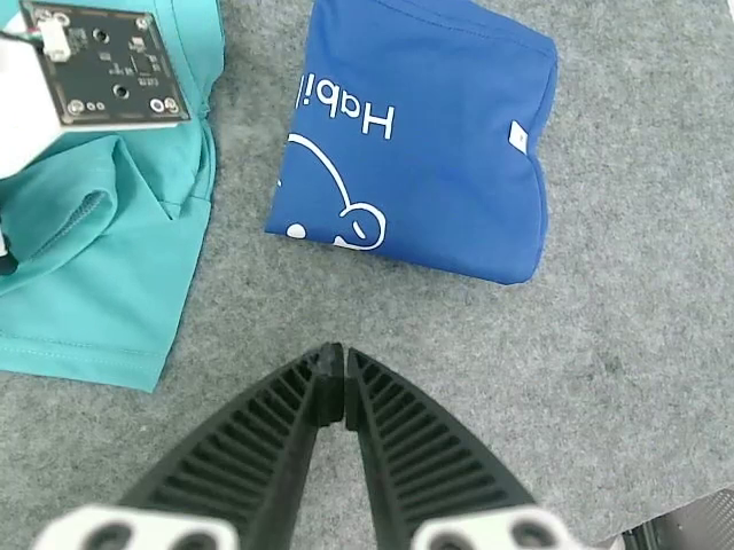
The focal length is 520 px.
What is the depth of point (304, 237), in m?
0.28
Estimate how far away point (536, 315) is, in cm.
32.8
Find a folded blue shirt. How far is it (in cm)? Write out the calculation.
Pixel: (423, 149)
Endpoints: (296, 101), (536, 152)
Size in pixels = √((536 − 296)² + (152 − 101)²) = 245 px
Physical size ≈ 14.3 cm
Depth = focal length × physical size / size in pixels = 520 × 14.3 / 245 = 30.4 cm
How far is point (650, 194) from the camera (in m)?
0.37
